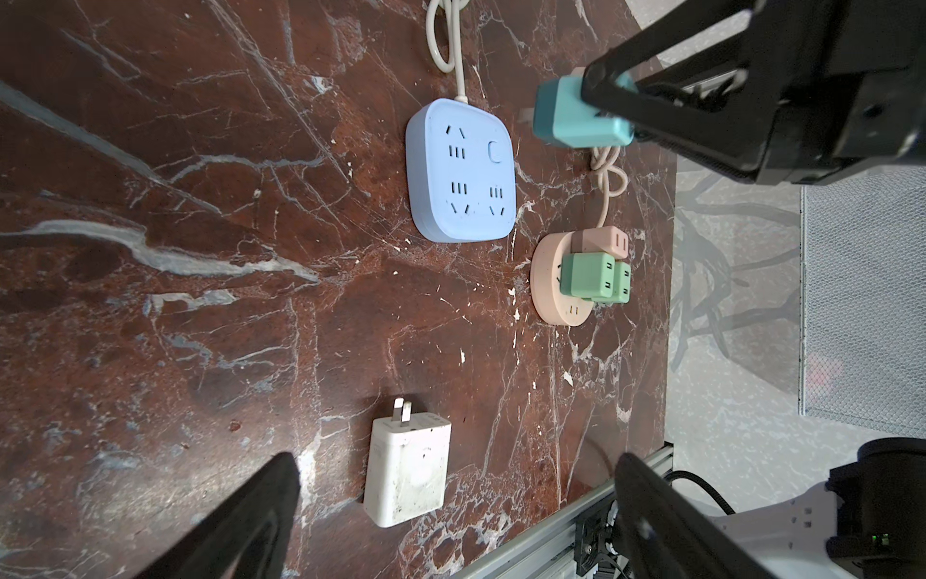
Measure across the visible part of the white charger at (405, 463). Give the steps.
Real size ≈ 5.7 cm
Edge pixels: (368, 459), (446, 469)
Apparent size = √((446 - 368)² + (469 - 459)²) = 79 px
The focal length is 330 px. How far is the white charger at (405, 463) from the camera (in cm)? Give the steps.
Depth = focal length · real size / apparent size = 330 · 5.7 / 79 = 23.8 cm
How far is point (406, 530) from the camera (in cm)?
25.6
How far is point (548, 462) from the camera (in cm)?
38.8
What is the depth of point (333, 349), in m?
0.216
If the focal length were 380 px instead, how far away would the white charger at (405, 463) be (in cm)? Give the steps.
Depth = focal length · real size / apparent size = 380 · 5.7 / 79 = 27.4 cm
